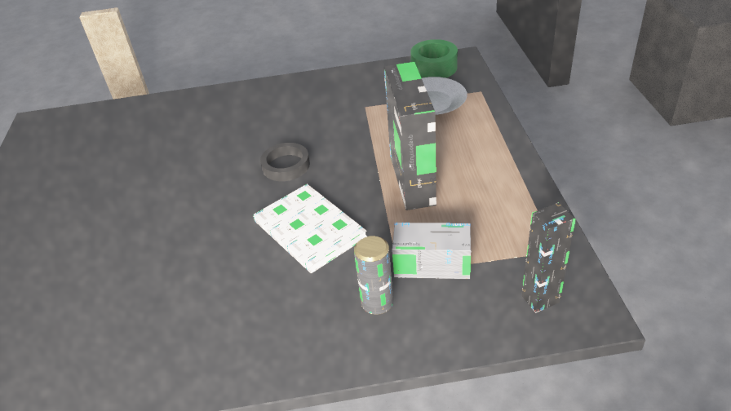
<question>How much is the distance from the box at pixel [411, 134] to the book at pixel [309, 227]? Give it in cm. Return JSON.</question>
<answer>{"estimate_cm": 25.6}</answer>
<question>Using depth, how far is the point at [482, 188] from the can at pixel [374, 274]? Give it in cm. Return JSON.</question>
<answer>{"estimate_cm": 37.4}</answer>
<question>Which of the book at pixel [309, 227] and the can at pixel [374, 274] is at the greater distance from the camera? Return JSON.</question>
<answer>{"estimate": "book"}</answer>
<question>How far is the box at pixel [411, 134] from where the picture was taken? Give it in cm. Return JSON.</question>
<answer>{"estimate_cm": 108.0}</answer>
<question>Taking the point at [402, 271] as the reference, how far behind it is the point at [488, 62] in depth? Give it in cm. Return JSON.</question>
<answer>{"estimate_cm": 177.9}</answer>
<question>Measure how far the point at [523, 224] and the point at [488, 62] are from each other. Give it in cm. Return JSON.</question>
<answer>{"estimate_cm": 184.8}</answer>
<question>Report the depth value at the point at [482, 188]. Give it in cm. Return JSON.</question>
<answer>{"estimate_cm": 122.4}</answer>
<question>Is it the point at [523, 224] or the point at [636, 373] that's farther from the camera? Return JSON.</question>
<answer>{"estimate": "point at [636, 373]"}</answer>
